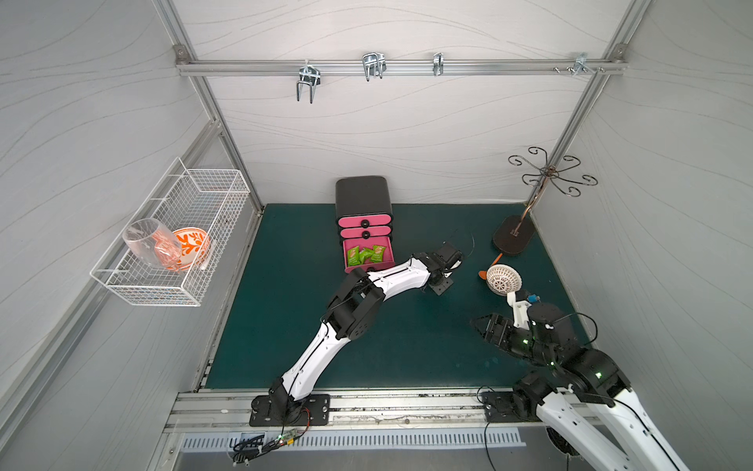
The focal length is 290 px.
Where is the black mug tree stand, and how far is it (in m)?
(514, 233), 1.122 m
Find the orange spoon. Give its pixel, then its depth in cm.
(482, 273), 101.1 cm
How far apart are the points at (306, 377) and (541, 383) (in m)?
0.54
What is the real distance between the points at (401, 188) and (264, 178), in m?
0.56
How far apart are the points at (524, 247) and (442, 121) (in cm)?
55.1
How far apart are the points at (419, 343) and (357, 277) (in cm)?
38.9
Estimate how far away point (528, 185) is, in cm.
82.9
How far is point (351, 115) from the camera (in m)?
0.97
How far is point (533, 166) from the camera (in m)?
0.92
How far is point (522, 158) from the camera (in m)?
0.92
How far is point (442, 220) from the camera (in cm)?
116.2
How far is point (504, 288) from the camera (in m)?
0.98
